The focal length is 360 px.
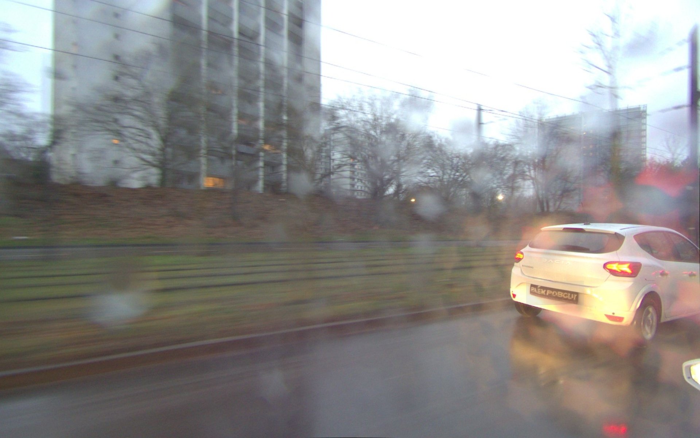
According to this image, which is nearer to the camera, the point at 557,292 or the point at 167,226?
the point at 557,292

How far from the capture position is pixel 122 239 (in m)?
19.4

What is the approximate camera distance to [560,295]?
167 inches

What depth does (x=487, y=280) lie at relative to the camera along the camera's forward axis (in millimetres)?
5033

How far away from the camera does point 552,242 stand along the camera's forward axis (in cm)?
441

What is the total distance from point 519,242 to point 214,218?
896 inches

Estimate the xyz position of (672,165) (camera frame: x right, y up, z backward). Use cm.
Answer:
(2975, 503, -3343)

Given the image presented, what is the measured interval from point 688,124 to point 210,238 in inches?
895

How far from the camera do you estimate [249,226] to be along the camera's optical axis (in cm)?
2483

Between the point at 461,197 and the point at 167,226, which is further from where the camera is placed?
the point at 461,197

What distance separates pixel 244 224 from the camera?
81.6 ft

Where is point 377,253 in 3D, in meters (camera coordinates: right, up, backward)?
(1.02, -1.24, -14.73)

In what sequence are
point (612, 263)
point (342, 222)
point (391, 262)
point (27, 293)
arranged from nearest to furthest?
point (612, 263)
point (27, 293)
point (391, 262)
point (342, 222)

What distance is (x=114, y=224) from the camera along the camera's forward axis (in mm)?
20921

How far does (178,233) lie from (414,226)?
63.8ft

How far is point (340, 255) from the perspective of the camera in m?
13.4

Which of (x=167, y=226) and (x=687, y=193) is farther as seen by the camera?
(x=167, y=226)

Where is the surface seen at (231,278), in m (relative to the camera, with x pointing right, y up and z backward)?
(-2.70, -1.21, -8.00)

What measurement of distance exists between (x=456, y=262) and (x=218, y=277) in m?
7.44

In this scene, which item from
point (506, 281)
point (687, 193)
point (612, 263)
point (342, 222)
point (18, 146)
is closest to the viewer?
point (612, 263)

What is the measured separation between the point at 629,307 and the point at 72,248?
23835 millimetres

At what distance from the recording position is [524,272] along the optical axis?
4597 mm

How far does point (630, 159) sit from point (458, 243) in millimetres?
18272
